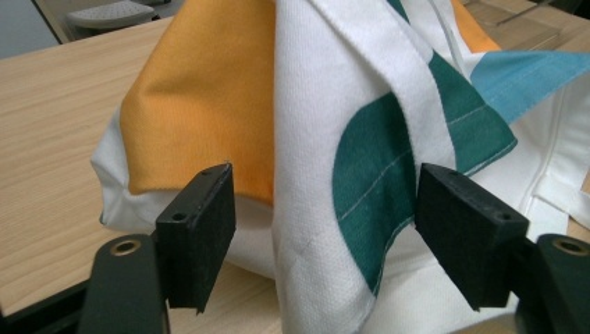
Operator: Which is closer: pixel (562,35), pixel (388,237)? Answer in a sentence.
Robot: The nearer to the camera, of pixel (562,35) and pixel (388,237), is pixel (388,237).
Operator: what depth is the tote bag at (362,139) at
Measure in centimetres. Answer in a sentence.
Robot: The tote bag at (362,139) is at a depth of 10.3 cm.
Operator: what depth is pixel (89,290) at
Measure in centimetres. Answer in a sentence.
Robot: Pixel (89,290) sits 5.4 cm from the camera.
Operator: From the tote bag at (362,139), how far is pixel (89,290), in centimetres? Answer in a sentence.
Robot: The distance separating the tote bag at (362,139) and pixel (89,290) is roughly 8.4 cm.
